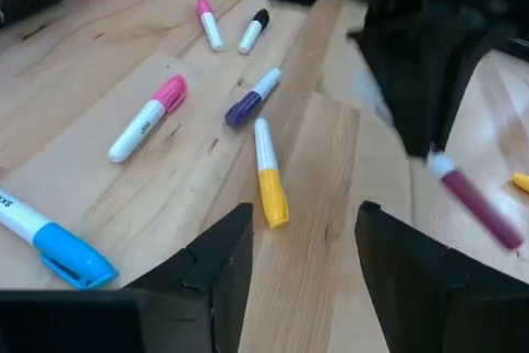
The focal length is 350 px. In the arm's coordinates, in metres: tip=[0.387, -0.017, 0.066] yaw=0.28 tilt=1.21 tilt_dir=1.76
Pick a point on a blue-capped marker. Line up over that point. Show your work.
Blue-capped marker: pixel (242, 110)
Where the gripper would land: (259, 324)
Gap right in the picture ≈ -0.021 m
Gap up in the picture ≈ 0.137 m
Picture right, in the arm's axes = (cos(yaw), sin(yaw)) = (cos(0.28), sin(0.28)) = (0.961, 0.276)
Picture up, in the arm's axes = (-sin(yaw), cos(yaw)) = (-0.276, 0.961)
Move = gap right × picture right + gap up × picture up = -0.021 × (0.961, 0.276) + 0.137 × (-0.276, 0.961) = (-0.058, 0.126) m
Goal = tip + move = (0.387, -0.017) + (-0.058, 0.126) = (0.329, 0.109) m
Length of the move = √((-0.058)² + 0.126²) = 0.139 m
Lined up already (within 0.02 m)? 0.139 ≥ 0.02, so no
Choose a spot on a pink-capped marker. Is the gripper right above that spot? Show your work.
Pink-capped marker: pixel (208, 20)
Where the gripper would land: (259, 324)
Gap right in the picture ≈ -0.064 m
Gap up in the picture ≈ 0.259 m
Picture right, in the arm's axes = (cos(yaw), sin(yaw)) = (cos(0.28), sin(0.28)) = (0.961, 0.276)
Picture up, in the arm's axes = (-sin(yaw), cos(yaw)) = (-0.276, 0.961)
Move = gap right × picture right + gap up × picture up = -0.064 × (0.961, 0.276) + 0.259 × (-0.276, 0.961) = (-0.133, 0.231) m
Goal = tip + move = (0.387, -0.017) + (-0.133, 0.231) = (0.254, 0.214) m
Length of the move = √((-0.133)² + 0.231²) = 0.267 m
Lined up (within 0.02 m)? 0.267 ≥ 0.02, so no
